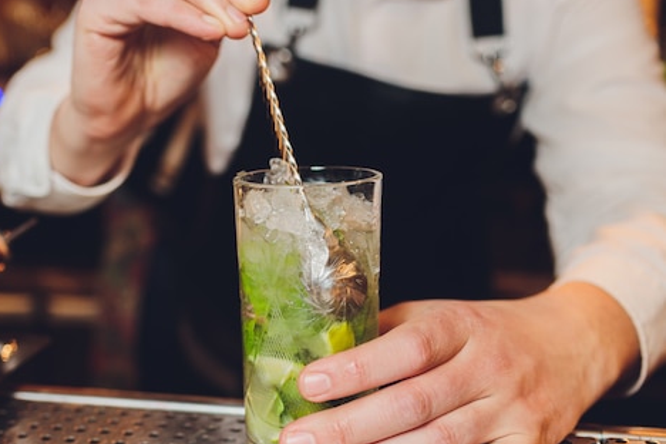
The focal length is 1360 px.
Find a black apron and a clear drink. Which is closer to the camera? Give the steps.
Black apron: pixel (333, 131), depth: about 100.7 cm
Clear drink: pixel (293, 292), depth: about 64.6 cm
Depths: 64.6 < 100.7
Answer: clear drink
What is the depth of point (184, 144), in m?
1.08
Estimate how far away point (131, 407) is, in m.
0.75
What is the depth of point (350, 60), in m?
1.01
